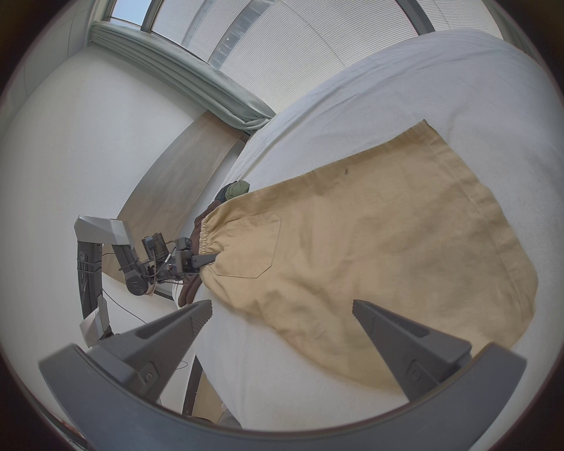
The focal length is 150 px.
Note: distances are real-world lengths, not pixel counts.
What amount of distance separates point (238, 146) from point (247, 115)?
0.297m

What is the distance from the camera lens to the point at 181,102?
3.102 ft

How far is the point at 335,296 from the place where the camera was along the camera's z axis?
0.144 meters

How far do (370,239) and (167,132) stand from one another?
141.7 centimetres

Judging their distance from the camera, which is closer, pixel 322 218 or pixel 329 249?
pixel 329 249

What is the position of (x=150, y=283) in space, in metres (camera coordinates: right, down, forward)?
(-0.323, 0.141, 0.289)

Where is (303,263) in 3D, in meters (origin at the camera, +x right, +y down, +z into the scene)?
(0.029, 0.048, 0.190)

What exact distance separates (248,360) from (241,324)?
0.204 ft

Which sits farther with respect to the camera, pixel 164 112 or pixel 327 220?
pixel 164 112

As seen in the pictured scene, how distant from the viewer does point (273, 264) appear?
0.227 m

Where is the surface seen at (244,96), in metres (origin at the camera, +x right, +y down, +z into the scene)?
(-0.293, -1.022, 0.964)

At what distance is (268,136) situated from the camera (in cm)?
77.7

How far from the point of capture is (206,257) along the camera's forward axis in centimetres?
31.1

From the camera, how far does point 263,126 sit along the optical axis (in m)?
1.122

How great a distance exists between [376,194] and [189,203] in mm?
1049

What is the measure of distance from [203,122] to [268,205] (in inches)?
49.67

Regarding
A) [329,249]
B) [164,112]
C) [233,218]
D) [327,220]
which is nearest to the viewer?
[329,249]

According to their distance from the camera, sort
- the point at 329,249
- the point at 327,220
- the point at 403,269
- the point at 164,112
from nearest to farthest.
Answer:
the point at 403,269 → the point at 329,249 → the point at 327,220 → the point at 164,112

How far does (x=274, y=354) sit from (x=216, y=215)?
29.4cm

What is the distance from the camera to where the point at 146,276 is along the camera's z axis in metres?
0.283

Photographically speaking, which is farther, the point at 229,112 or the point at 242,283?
the point at 229,112

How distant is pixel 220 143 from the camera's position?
110.8 centimetres

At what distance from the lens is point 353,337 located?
11.4 centimetres
